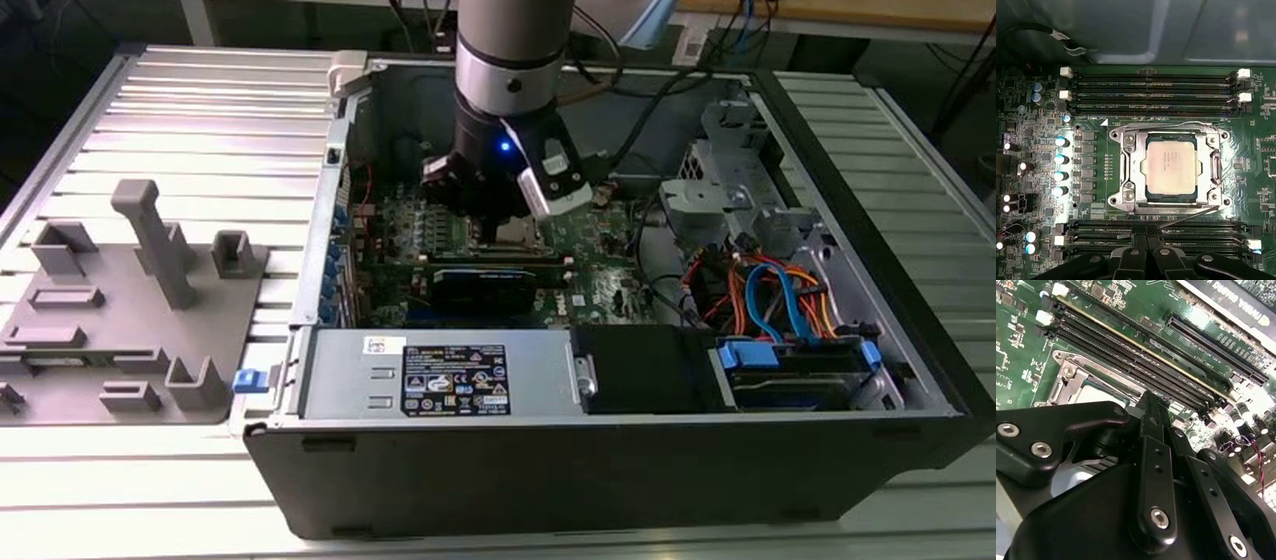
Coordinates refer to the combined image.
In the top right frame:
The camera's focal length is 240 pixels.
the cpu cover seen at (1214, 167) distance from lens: 20.1 centimetres
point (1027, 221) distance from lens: 19.8 centimetres
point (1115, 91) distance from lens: 21.0 centimetres
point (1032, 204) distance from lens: 19.9 centimetres
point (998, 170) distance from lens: 18.7 centimetres
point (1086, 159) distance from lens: 19.9 centimetres
